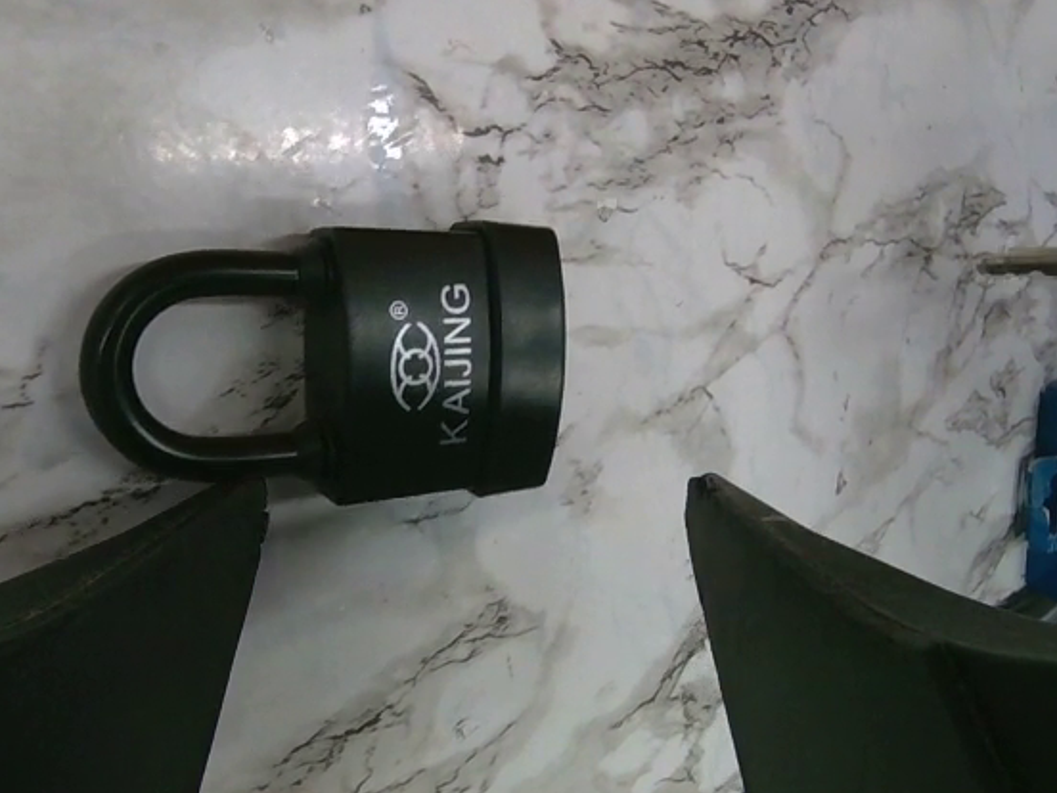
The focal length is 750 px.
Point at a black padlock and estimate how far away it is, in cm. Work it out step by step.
Position in the image: (435, 328)
Edge pixels: (80, 376), (563, 356)
Size in the image = √((563 - 80)² + (376 - 356)²) = 483 px
Actual size ≈ 8.8 cm
Distance = focal length · actual size / size in the image = 750 · 8.8 / 483 = 13.7 cm
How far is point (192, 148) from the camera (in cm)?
13.6
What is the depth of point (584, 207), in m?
0.19
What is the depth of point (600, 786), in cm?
23.1
